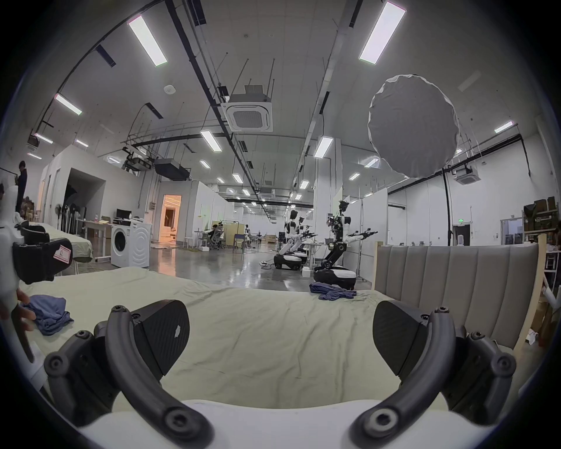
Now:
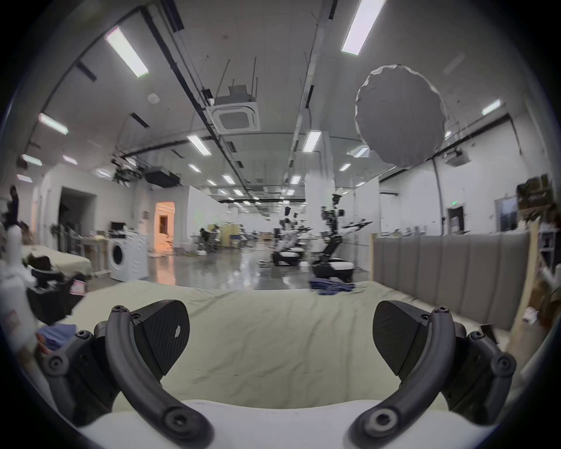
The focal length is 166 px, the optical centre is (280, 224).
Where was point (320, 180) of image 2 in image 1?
[329, 187]
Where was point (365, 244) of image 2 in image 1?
[369, 255]
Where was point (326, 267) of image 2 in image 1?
[328, 273]
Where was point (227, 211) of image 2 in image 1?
[233, 210]
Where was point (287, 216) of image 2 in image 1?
[292, 219]
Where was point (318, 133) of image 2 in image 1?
[330, 140]
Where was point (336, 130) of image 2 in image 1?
[348, 138]
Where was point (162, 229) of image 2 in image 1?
[168, 222]
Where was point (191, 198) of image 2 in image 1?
[199, 193]
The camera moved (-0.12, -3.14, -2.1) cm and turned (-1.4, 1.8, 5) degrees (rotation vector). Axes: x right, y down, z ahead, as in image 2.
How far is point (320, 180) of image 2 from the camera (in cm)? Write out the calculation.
Match in image 1: (329, 187)
Lens distortion: small
Corrected for the turn = (329, 187) rotated by (1.4, -1.8, -5) degrees = (320, 179)
Disparity in y = 179 - 180 = -1 px, too small to triangulate
Estimated depth ~ 670.8 cm
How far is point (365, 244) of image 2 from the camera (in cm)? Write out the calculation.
Match in image 1: (369, 255)
Lens distortion: too large to triangulate
Estimated depth ~ 312.9 cm
